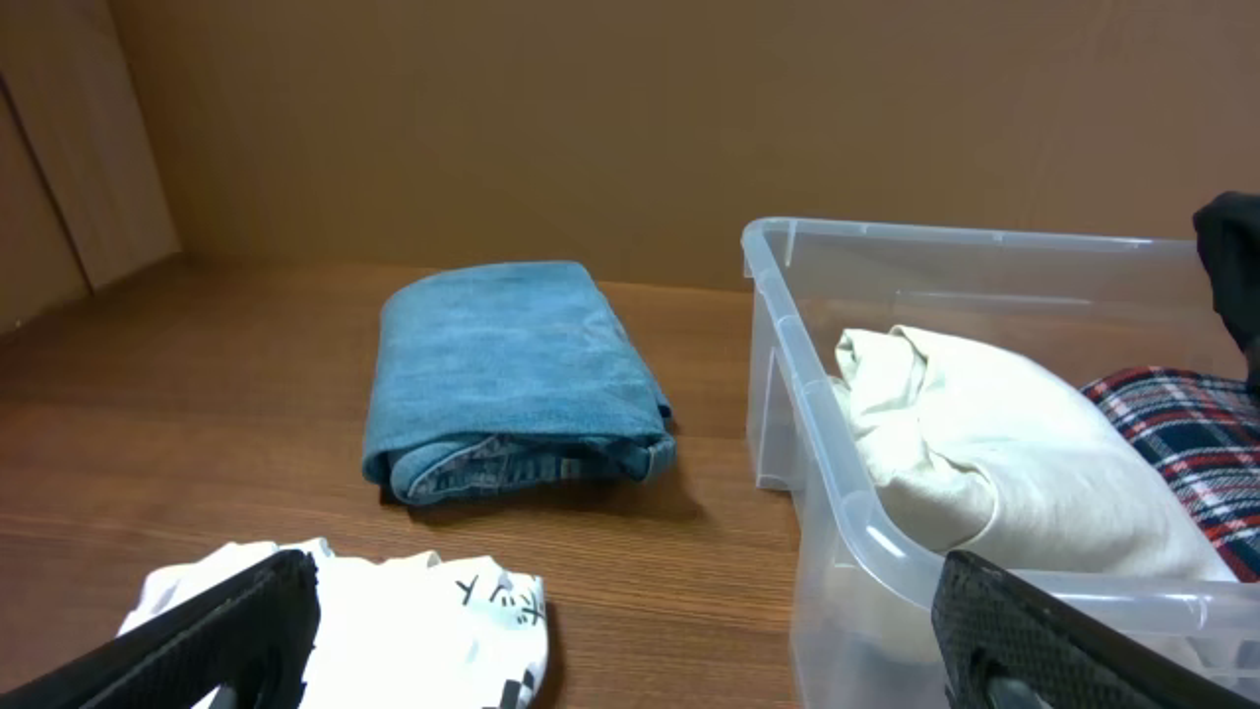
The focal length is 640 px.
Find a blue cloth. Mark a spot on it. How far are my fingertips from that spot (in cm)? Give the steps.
Where the fingertips would meet: at (625, 582), depth: about 9.5 cm
Blue cloth: at (518, 400), depth: about 35.2 cm
Forward = object depth - fingertip depth = 35.2 - 9.5 = 25.7 cm
Right of the fingertips: about -6.1 cm
Down from the fingertips: about -0.9 cm
Distance = sqrt(forward^2 + right^2 + down^2) = sqrt(25.7^2 + (-6.1)^2 + (-0.9)^2) = 26.4 cm
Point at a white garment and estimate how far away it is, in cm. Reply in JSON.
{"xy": [430, 639], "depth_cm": 24.3}
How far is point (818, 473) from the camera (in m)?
0.186
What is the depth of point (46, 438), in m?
0.380
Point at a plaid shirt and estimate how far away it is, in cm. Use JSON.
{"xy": [1184, 412], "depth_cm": 33.3}
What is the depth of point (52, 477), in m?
0.352
